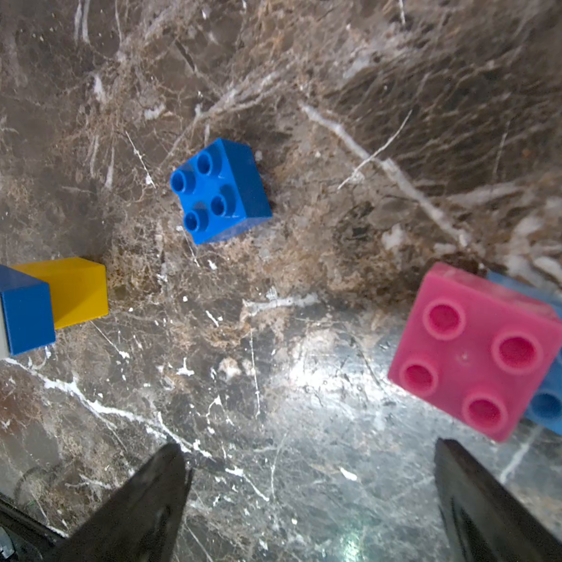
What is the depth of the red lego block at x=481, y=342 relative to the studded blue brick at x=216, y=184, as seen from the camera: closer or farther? closer
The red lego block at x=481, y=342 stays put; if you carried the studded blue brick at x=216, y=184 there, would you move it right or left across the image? right
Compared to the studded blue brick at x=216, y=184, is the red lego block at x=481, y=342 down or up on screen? down
